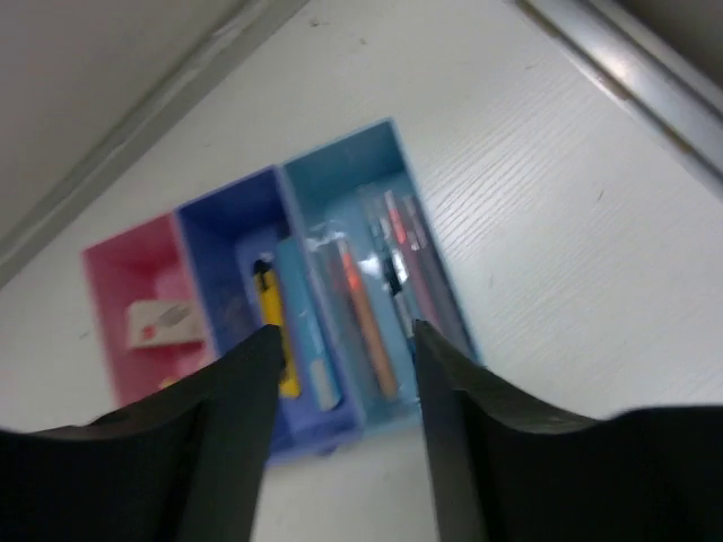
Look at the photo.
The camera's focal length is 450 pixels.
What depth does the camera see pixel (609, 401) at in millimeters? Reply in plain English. 283 millimeters or so.
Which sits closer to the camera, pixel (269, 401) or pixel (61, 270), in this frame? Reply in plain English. Pixel (269, 401) sits closer.
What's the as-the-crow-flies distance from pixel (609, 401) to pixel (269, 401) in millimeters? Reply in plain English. Somewhere around 261 millimeters.
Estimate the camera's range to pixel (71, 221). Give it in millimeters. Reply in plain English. The camera is 387 millimeters from pixel (71, 221).
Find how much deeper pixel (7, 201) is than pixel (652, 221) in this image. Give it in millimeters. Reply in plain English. 94 millimeters farther.
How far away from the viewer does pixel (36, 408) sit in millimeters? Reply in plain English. The camera is 374 millimeters from pixel (36, 408).
